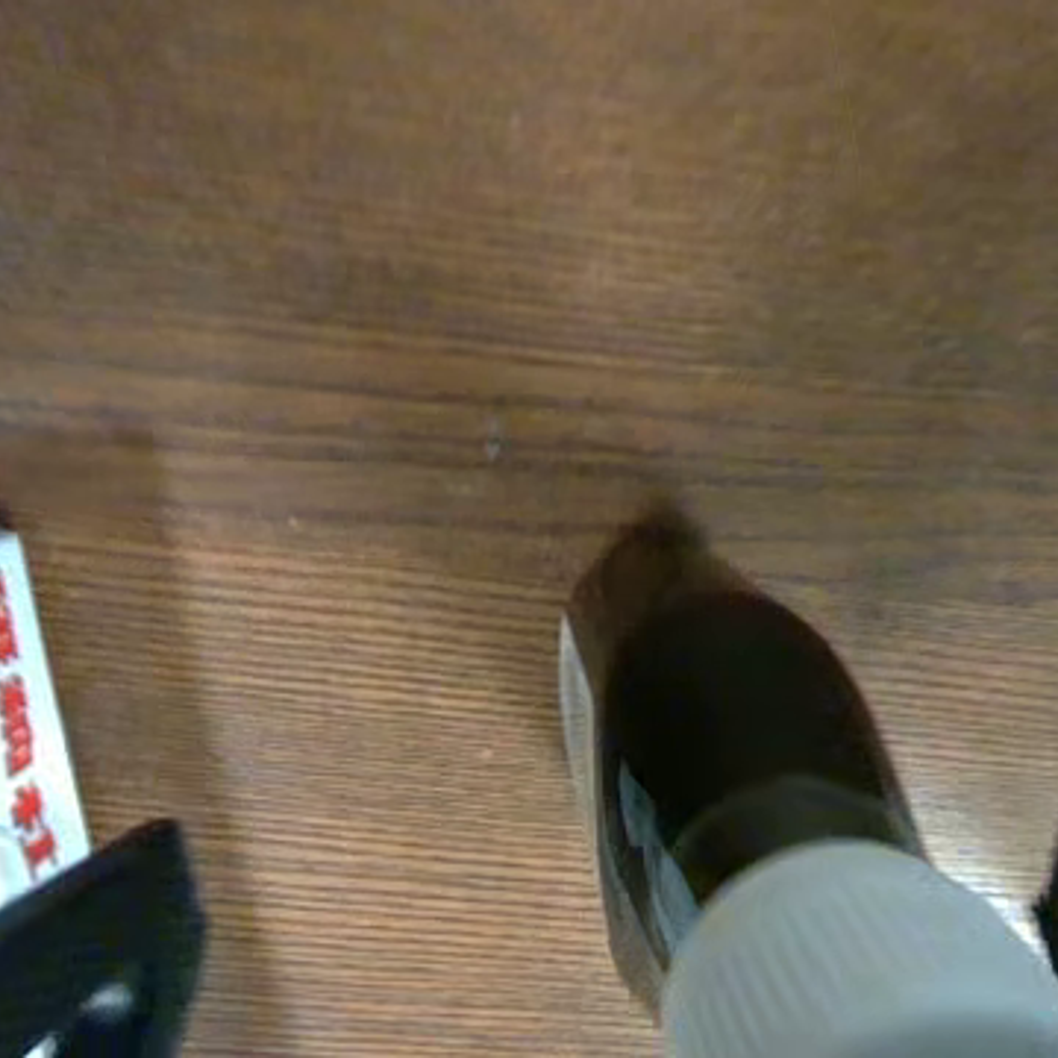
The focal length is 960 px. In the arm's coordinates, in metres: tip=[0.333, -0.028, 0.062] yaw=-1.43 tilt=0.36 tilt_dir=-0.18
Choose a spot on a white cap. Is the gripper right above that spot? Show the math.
White cap: pixel (871, 965)
Going straight down, the gripper lands at: (623, 869)
Offset right in the image: about 0.013 m
Offset up in the image: about 0.010 m (as if seen from straight overhead; perspective puts the point's pixel below the landing spot)
Image right, in the arm's axes = (cos(yaw), sin(yaw)) = (cos(-1.43), sin(-1.43)) = (0.140, -0.990)
Image up, in the arm's axes = (-sin(yaw), cos(yaw)) = (0.990, 0.140)
Move = offset right * image right + offset up * image up = 0.013 * (0.140, -0.990) + 0.010 * (0.990, 0.140) = (0.012, -0.011) m
Target = tip + move = (0.333, -0.028) + (0.012, -0.011) = (0.345, -0.039) m
Length of the move = sqrt(0.012^2 + (-0.011)^2) = 0.016 m
Lined up (within 0.02 m)? 0.016 < 0.02, so yes
